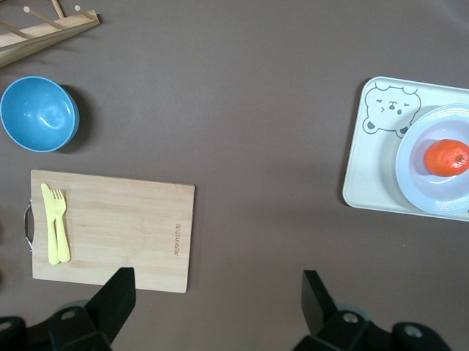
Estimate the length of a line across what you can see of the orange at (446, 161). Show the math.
Physical size ≈ 7.2 cm
Endpoints: (446, 139), (446, 176)
Apparent size = 176 − 139 = 37 px
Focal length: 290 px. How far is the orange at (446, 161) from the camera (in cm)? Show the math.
Distance = focal length × physical size / apparent size = 290 × 7.2 / 37 = 56.4 cm
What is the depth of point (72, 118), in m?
0.512
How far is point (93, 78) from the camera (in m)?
0.550
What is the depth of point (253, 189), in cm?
59.0
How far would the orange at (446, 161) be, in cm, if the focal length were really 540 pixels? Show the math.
Distance = focal length × physical size / apparent size = 540 × 7.2 / 37 = 105.1 cm
